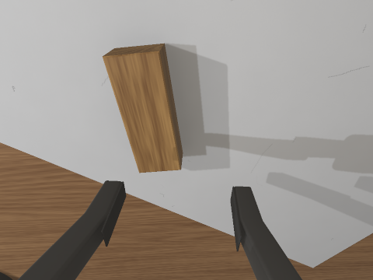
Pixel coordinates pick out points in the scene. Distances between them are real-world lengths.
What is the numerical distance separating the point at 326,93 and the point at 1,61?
221mm

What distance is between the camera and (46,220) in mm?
251

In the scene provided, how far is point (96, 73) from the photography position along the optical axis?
0.157 meters

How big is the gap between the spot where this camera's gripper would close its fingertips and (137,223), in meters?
0.141

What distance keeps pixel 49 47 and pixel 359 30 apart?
193 mm

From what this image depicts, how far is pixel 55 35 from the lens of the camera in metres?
0.145

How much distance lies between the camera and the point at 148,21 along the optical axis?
13.8cm

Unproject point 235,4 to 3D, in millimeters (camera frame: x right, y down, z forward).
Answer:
(28, -78, 130)

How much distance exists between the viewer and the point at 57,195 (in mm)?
229

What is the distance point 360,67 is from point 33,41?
0.212m

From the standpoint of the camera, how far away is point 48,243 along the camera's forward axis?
27.4 centimetres

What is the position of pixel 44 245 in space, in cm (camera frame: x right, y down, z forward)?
(-16.5, 12.3, 27.7)

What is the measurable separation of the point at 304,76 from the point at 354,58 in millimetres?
32

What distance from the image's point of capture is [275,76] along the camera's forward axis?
151mm

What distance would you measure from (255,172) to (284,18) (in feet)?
0.395

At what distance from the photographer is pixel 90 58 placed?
15.2cm

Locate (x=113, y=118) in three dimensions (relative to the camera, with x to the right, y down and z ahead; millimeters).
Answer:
(-54, -16, 176)

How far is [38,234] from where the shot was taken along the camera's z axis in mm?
266

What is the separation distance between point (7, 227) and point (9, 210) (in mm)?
31
